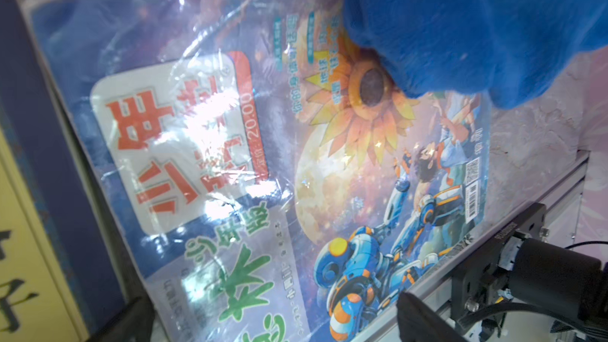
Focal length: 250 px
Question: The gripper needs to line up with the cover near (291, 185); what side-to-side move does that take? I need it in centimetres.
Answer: right by 0.8

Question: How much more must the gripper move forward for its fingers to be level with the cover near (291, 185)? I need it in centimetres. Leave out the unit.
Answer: 4.2

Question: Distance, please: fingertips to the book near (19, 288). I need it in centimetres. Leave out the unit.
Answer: 7.8

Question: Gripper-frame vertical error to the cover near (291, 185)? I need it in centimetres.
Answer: up by 2.4

